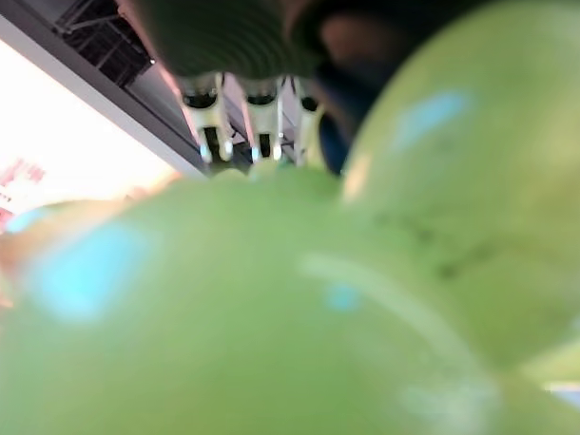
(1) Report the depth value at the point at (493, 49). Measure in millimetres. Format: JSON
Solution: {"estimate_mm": 35}
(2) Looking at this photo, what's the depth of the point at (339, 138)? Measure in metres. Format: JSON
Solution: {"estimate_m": 0.052}
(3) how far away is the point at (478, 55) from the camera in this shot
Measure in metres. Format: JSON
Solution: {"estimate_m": 0.035}
